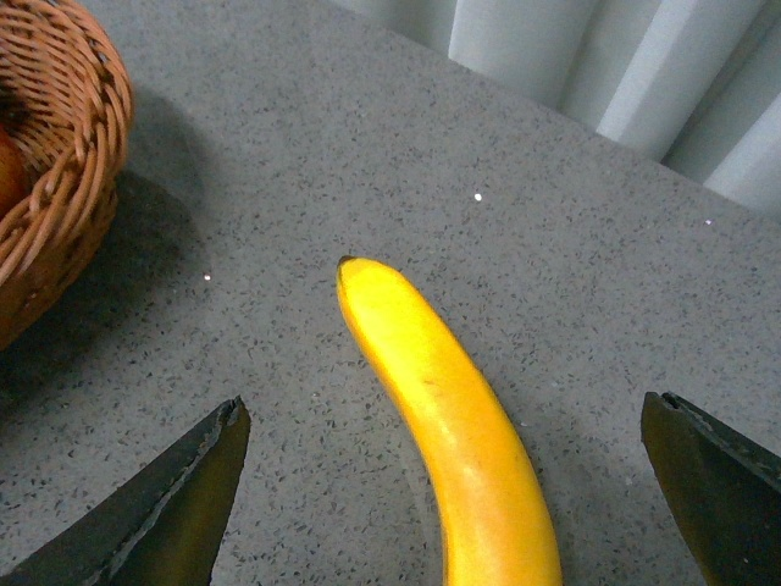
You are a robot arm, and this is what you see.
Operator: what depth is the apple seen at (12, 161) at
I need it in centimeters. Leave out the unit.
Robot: 20.5
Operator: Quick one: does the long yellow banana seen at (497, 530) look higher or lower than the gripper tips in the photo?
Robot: lower
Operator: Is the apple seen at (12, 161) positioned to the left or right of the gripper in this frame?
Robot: left
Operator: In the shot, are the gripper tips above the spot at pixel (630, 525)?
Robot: yes
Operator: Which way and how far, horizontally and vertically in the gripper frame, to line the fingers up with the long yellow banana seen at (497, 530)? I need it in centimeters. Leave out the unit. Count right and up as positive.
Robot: [2.4, -6.6]
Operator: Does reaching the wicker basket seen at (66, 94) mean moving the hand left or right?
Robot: left
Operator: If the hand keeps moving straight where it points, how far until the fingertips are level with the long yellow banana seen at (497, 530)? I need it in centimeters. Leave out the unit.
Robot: 1.7
